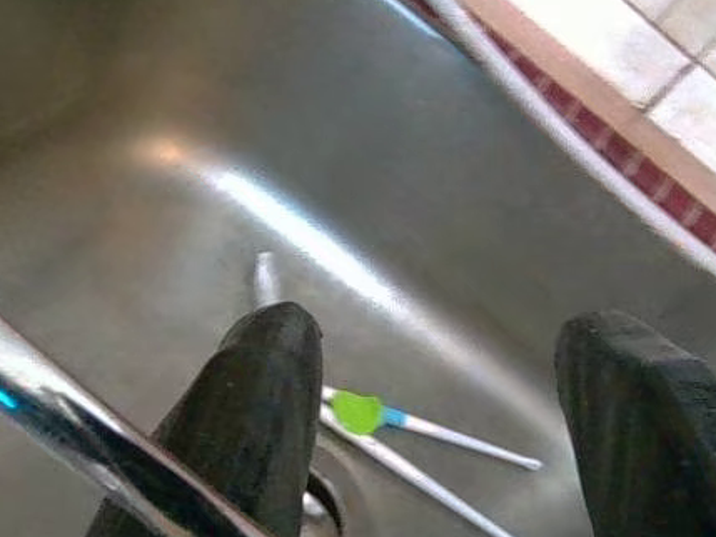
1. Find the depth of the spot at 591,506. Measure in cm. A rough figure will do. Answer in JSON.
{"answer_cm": 9}
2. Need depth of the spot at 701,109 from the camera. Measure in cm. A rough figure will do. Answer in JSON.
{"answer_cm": 37}
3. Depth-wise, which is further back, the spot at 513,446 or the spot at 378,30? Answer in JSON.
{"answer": "spot at 513,446"}
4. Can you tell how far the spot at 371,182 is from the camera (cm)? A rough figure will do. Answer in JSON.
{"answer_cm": 35}
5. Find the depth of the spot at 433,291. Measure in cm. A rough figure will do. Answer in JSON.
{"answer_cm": 37}
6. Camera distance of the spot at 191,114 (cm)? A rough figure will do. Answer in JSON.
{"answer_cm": 34}
